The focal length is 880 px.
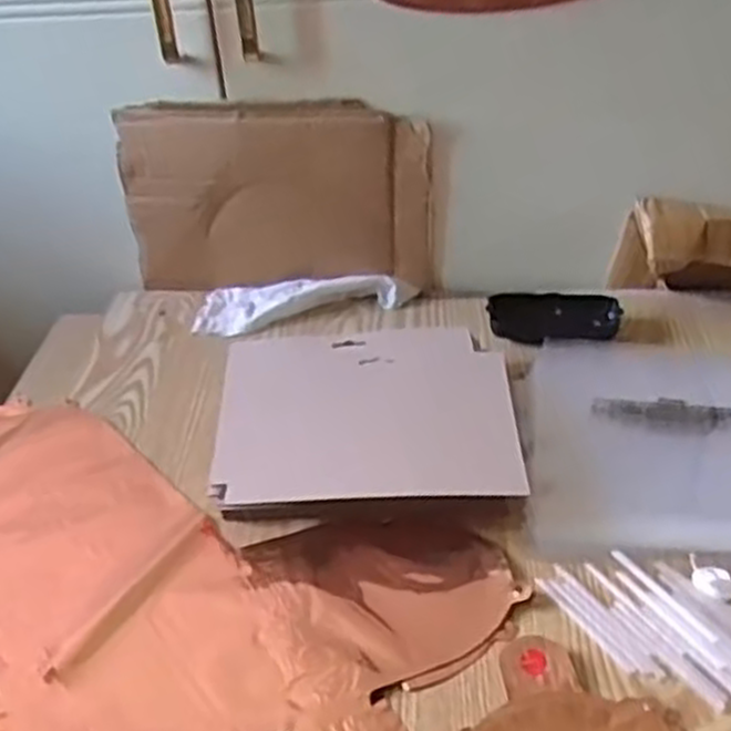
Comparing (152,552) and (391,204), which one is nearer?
(152,552)

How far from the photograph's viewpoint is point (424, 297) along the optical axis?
84.1 centimetres

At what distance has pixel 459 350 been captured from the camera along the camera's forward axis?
27.26 inches

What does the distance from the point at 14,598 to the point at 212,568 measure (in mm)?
123

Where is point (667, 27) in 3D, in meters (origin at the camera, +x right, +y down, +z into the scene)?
(0.339, -0.380, 0.999)

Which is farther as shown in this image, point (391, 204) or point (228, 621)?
point (391, 204)

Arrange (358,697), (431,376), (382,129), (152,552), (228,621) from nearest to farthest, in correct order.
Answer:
(358,697)
(228,621)
(152,552)
(431,376)
(382,129)

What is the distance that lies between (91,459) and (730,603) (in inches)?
17.67

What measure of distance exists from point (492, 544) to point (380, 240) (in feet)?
1.167

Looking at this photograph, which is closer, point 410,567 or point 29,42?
point 410,567

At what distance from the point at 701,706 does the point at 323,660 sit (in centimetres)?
20.4

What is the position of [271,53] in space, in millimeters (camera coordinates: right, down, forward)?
(-78, -258, 734)

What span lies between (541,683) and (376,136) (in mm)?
480

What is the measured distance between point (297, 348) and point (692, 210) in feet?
1.207

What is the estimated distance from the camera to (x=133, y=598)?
55.2 cm

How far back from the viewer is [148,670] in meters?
0.502

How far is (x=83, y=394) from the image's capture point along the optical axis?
73.9 cm

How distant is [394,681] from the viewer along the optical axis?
19.26 inches

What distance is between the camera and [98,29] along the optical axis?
0.915 metres

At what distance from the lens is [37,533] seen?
59.5cm

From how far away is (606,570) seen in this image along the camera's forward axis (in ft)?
1.788

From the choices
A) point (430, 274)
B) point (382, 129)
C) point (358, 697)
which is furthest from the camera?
point (430, 274)

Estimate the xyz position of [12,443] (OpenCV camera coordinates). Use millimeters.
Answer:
(-274, 61, 683)
